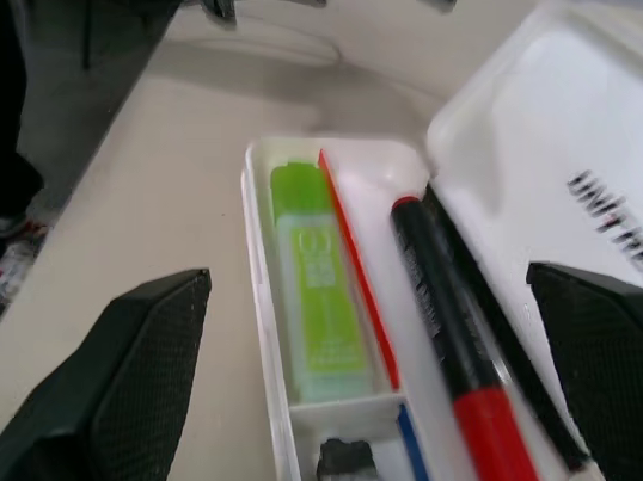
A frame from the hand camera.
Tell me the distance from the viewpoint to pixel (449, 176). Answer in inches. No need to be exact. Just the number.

10

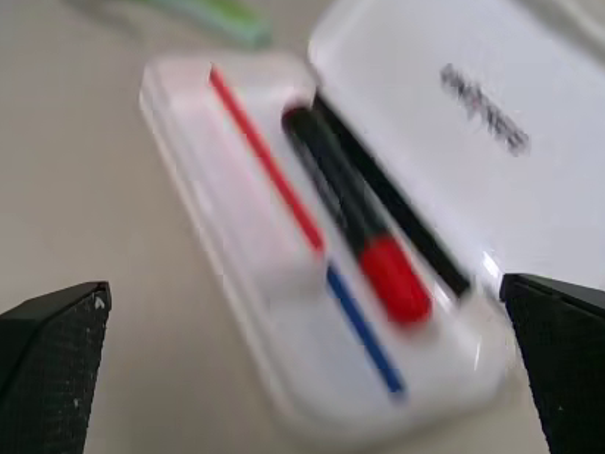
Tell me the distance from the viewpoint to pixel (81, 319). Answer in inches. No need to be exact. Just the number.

3

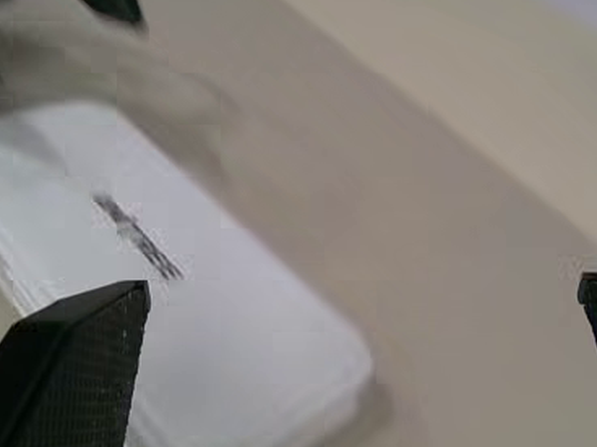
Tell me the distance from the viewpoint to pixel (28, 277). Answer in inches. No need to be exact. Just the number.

10

